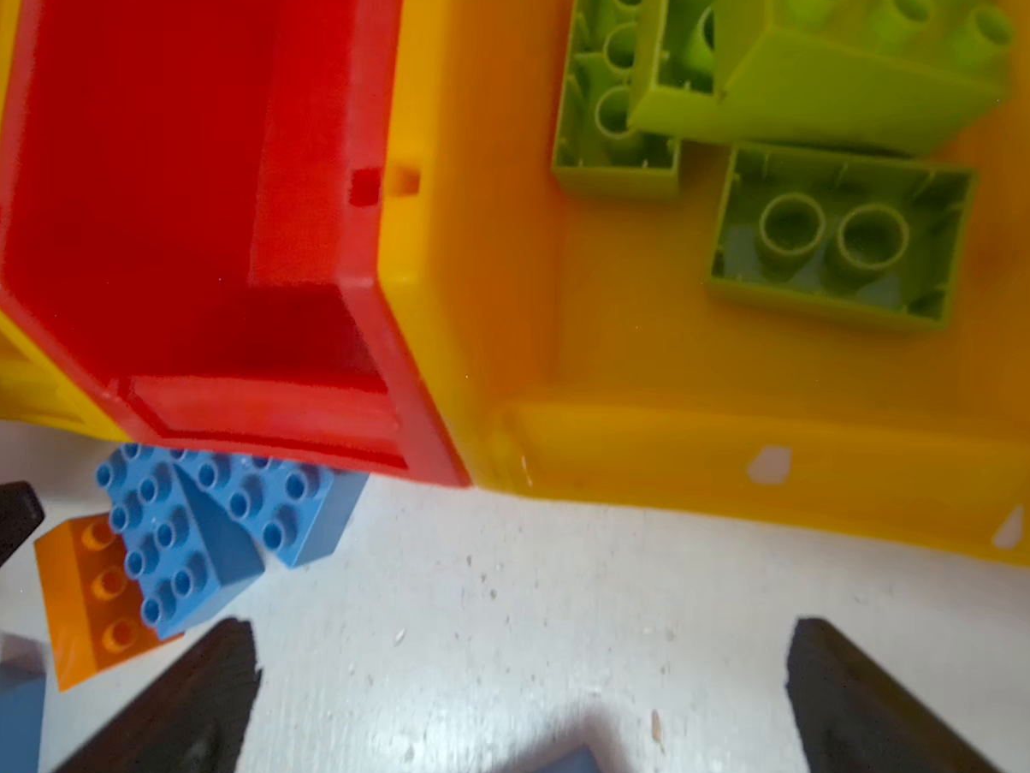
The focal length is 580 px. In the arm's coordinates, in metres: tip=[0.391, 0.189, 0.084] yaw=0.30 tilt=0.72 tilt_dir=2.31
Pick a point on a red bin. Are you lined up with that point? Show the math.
Red bin: at (257, 424)
Going straight down, the gripper lands at: (614, 566)
Offset right in the image ≈ -0.093 m
Offset up in the image ≈ 0.035 m
Image right, in the arm's axes = (cos(yaw), sin(yaw)) = (cos(0.30), sin(0.30)) = (0.955, 0.296)
Image up, in the arm's axes = (-sin(yaw), cos(yaw)) = (-0.296, 0.955)
Move = offset right * image right + offset up * image up = -0.093 * (0.955, 0.296) + 0.035 * (-0.296, 0.955) = (-0.099, 0.006) m
Target = tip + move = (0.391, 0.189) + (-0.099, 0.006) = (0.292, 0.195) m
Length of the move = sqrt((-0.099)^2 + 0.006^2) = 0.099 m
Lined up (within 0.02 m)? 0.099 >= 0.02, so no
